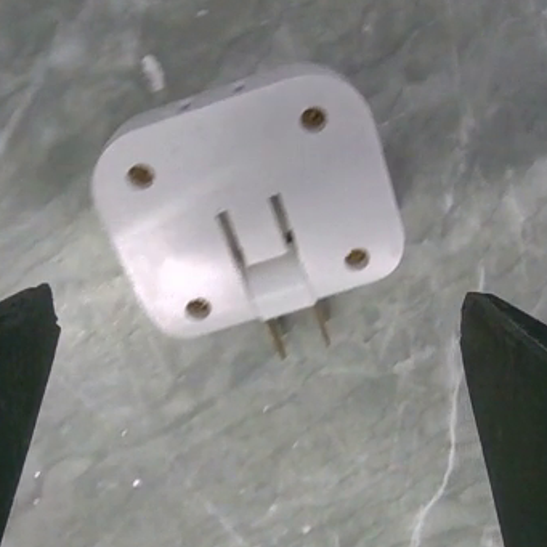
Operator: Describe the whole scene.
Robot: A white, rounded plug adapter lies tilted on a grey-green surface with pale, marble-like veins. It has a screw near each corner and two metal prongs pointing towards the bottom of the picture. The dark jaws of a gripper come in at the left and right edges, and a small whitish fleck sits near the adapter's upper left.
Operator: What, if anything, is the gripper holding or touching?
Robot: The gripper isn't holding or touching anything; its jaws are open.
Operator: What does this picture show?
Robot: A white plug adapter with two metal prongs lies on a grey-green, marble-look surface between a gripper's two dark jaws.
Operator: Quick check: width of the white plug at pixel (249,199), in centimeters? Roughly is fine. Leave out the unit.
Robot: 7
